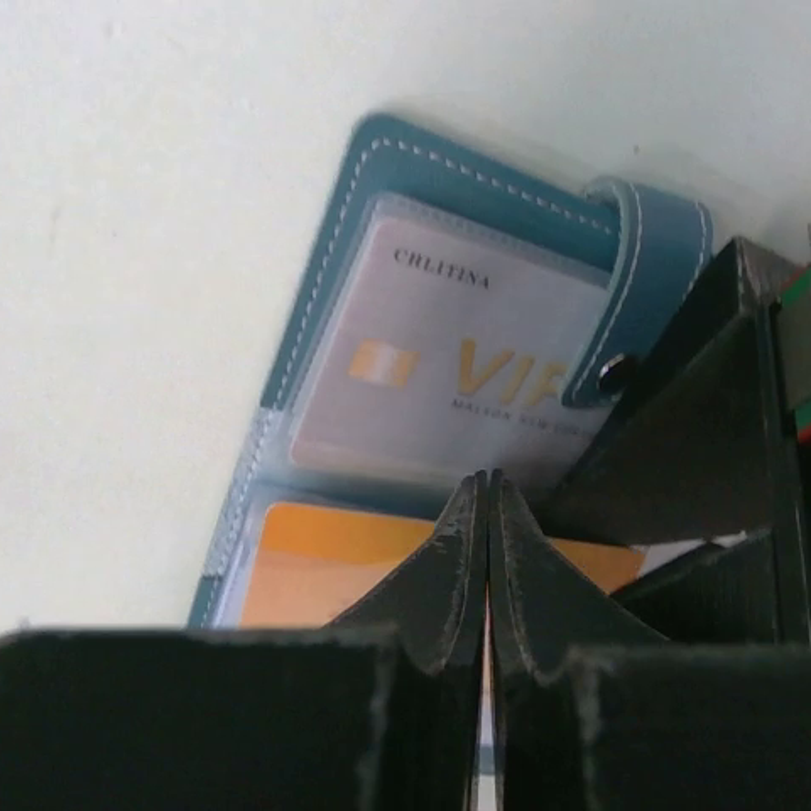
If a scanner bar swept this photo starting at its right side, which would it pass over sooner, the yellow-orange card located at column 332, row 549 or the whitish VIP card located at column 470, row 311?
The whitish VIP card
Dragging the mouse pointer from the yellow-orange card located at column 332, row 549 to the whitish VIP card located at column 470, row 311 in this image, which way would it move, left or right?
Right
